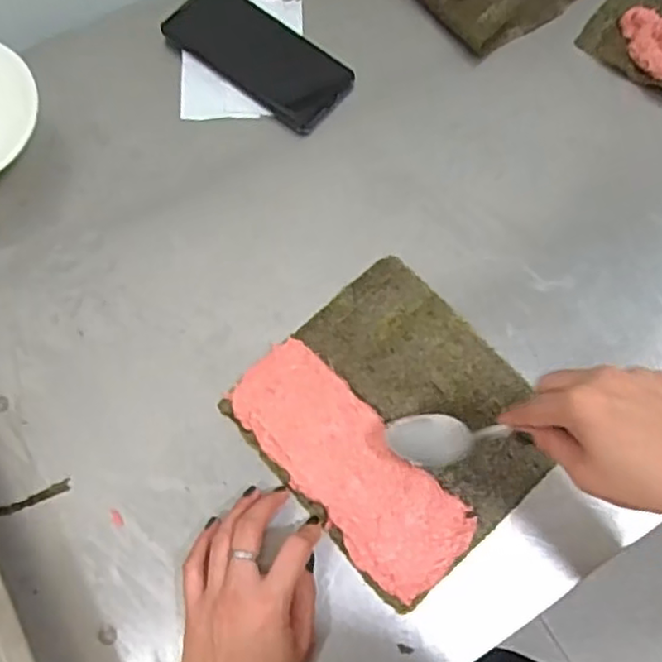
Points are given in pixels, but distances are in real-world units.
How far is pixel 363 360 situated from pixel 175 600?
209 millimetres

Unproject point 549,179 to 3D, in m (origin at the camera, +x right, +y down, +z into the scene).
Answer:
(0.186, -0.129, 0.561)

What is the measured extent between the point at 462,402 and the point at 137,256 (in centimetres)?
27.5

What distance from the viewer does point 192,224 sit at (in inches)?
20.65

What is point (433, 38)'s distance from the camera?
1.974ft

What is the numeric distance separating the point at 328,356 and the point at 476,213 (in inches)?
7.01

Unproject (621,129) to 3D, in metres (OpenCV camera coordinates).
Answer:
(0.254, -0.176, 0.578)

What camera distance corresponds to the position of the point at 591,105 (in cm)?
58.4

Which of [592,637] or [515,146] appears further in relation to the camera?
[592,637]

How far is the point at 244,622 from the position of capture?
1.256ft

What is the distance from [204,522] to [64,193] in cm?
28.9

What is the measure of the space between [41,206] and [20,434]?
0.613 ft

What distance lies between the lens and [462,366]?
49.8 centimetres

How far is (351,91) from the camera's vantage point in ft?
1.88

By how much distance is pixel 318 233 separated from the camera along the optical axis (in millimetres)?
527

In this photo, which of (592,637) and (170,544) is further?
(592,637)

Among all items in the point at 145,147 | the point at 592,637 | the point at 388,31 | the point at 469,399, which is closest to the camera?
the point at 469,399

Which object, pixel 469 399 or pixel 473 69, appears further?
pixel 473 69

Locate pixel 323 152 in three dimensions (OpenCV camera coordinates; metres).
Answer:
(-0.007, -0.151, 0.554)

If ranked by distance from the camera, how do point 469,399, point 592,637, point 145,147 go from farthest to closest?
point 592,637, point 145,147, point 469,399

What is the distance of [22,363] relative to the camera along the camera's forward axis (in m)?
0.48

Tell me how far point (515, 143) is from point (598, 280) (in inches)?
5.52

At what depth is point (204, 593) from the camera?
405 millimetres
